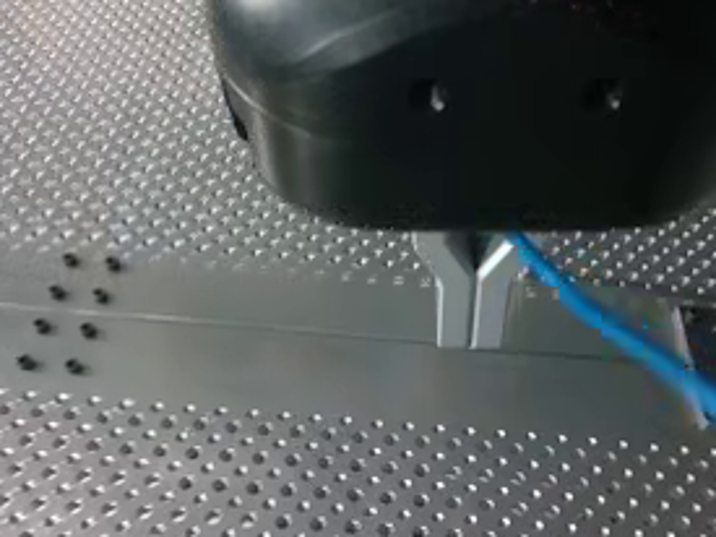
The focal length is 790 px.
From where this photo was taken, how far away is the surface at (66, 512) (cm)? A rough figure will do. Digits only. 46
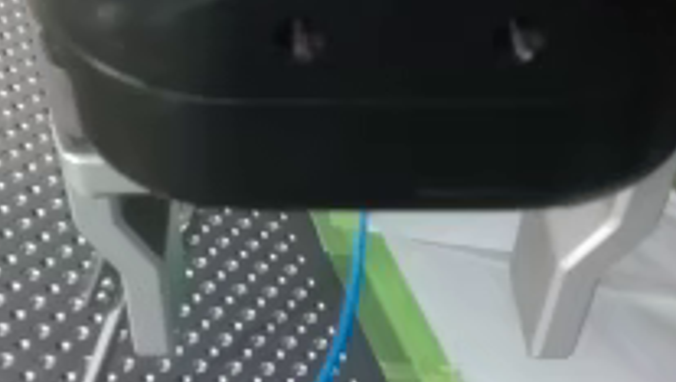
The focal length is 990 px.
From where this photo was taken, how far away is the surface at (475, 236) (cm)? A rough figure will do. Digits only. 72
